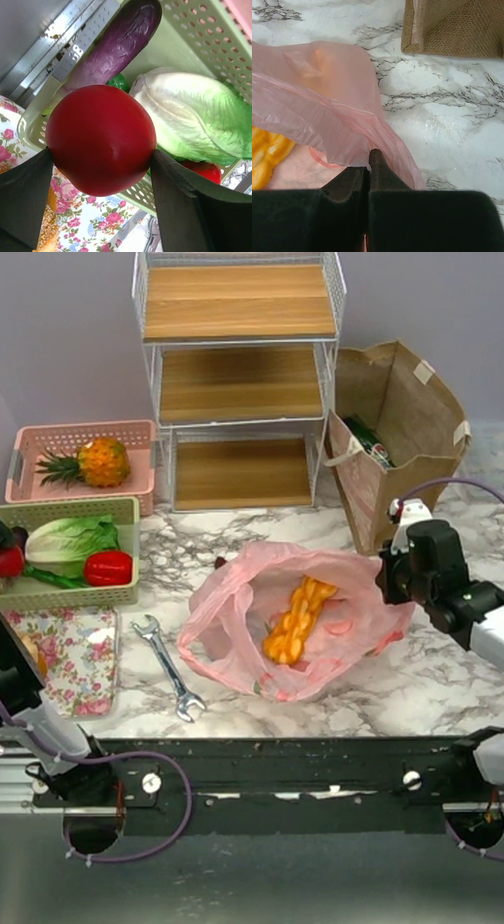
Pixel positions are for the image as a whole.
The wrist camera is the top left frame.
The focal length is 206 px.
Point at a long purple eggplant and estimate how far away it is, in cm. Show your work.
Pixel: (119, 44)
Endpoints: (100, 39), (129, 62)
Size in the image = sqrt((129 - 100)^2 + (62 - 39)^2) = 37 px
Physical size ≈ 3.8 cm
Distance = focal length * physical size / size in the image = 206 * 3.8 / 37 = 21.2 cm
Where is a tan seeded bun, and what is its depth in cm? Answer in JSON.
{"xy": [48, 233], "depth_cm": 23.1}
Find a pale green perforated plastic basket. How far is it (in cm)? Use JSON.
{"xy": [208, 36], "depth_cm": 22.7}
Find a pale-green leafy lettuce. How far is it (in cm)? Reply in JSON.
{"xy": [195, 120], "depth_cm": 20.7}
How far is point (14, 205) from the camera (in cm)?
8.6
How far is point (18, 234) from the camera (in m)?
0.090
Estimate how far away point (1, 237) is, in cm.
7.6
